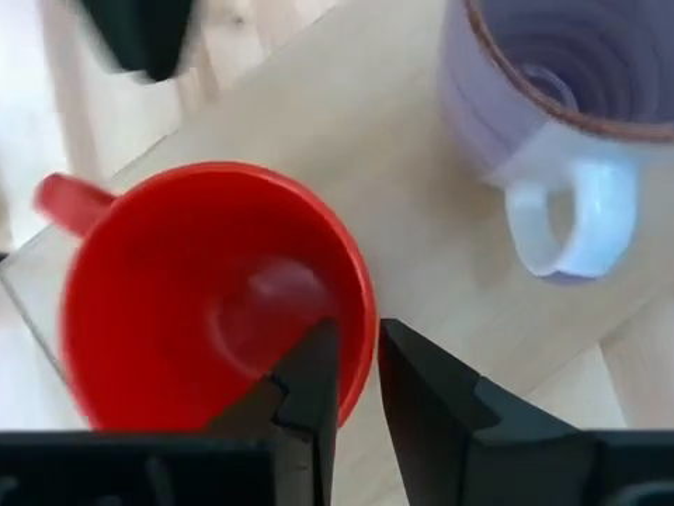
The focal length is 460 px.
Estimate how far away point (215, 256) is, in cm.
16.7
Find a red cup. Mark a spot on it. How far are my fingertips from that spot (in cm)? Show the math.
Where the fingertips would meet: pixel (359, 337), depth ≈ 11.0 cm
Red cup: pixel (187, 304), depth ≈ 16.8 cm
Forward = object depth − fingertip depth = 16.8 − 11.0 = 5.8 cm
Right of the fingertips ≈ -5.8 cm
Down from the fingertips ≈ -0.2 cm
Total distance = √(forward² + right² + down²) = √(5.8² + (-5.8)² + (-0.2)²) = 8.2 cm
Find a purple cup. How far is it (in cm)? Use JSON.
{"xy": [566, 85], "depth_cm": 19.7}
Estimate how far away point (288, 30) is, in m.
0.273
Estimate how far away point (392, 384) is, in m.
0.089
